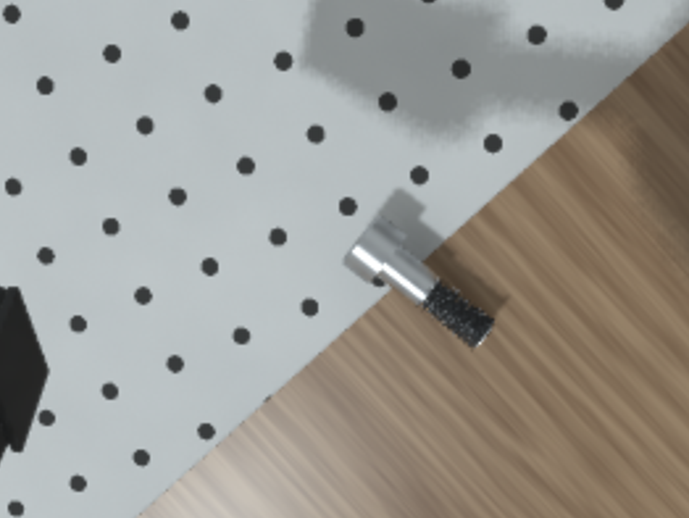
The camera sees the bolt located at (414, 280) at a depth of 22.5 centimeters.
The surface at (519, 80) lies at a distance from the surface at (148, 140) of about 9.6 centimeters.
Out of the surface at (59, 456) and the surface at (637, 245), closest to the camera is the surface at (637, 245).
